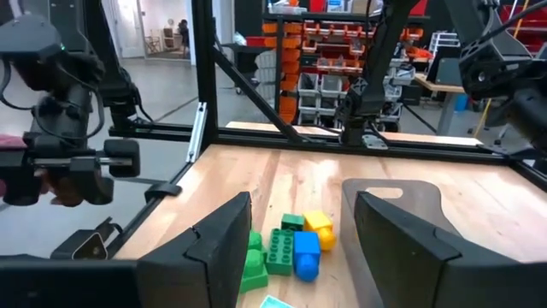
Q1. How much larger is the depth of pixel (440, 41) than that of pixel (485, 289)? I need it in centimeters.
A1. 338.1

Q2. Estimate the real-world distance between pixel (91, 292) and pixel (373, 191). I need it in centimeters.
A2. 42.5

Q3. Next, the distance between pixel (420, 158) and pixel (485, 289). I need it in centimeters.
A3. 68.9

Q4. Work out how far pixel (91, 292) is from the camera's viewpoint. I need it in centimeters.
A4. 3.5

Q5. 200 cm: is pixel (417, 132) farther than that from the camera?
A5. yes

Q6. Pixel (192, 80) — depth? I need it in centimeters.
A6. 459.9

